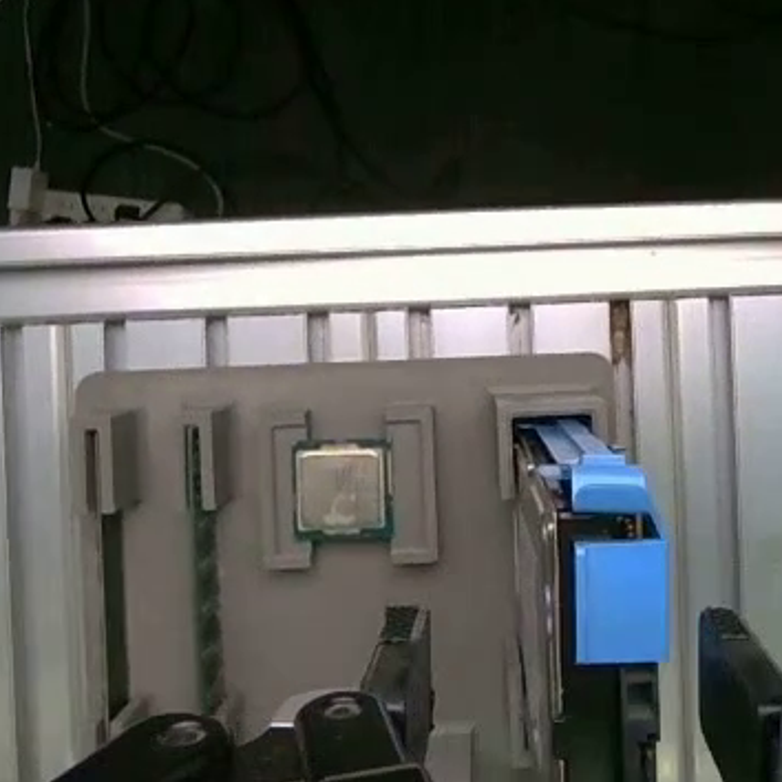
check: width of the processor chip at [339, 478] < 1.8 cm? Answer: No.
